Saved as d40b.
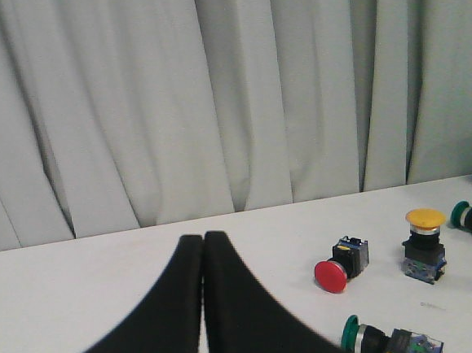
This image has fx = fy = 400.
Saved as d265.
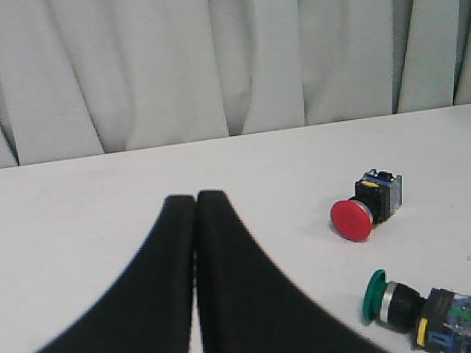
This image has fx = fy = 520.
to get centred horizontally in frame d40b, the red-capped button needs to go left.
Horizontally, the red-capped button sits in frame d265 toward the right.
